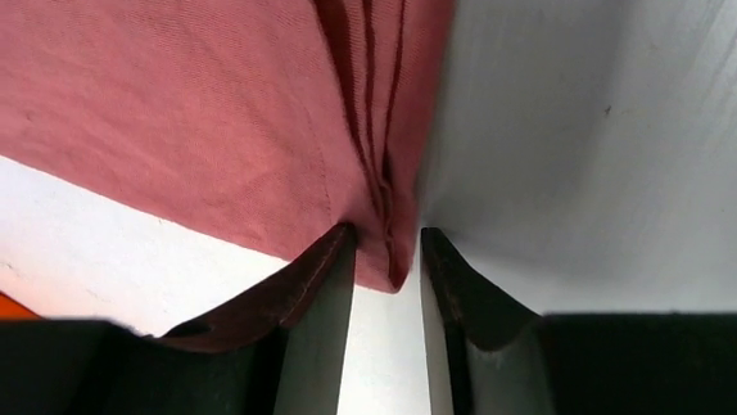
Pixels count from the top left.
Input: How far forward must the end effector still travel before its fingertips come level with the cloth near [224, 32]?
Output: 1.1 inches.
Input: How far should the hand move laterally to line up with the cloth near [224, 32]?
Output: Left by 1.6 inches.
